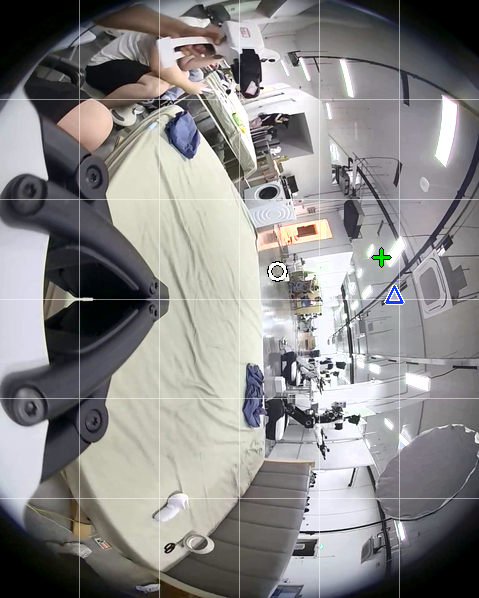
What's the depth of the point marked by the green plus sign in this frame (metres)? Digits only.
6.03
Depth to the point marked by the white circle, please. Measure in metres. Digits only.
5.38
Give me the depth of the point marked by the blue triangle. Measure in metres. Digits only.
5.95
